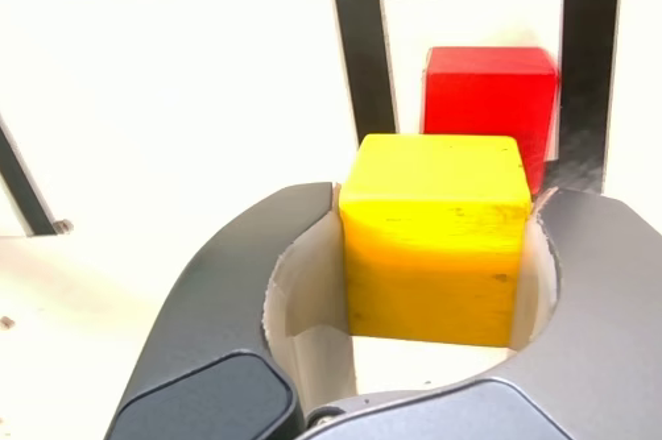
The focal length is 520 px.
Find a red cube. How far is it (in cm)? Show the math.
Location: (481, 90)
Endpoints: (424, 102), (551, 123)
Apparent size = sqrt((551 - 424)^2 + (123 - 102)^2) = 129 px
Actual size: about 4.0 cm
Depth = focal length * actual size / apparent size = 520 * 4.0 / 129 = 16.1 cm
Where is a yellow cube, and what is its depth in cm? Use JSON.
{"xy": [434, 206], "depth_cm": 10.0}
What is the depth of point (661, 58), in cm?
17.8
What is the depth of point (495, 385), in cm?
6.1
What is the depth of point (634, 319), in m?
0.068
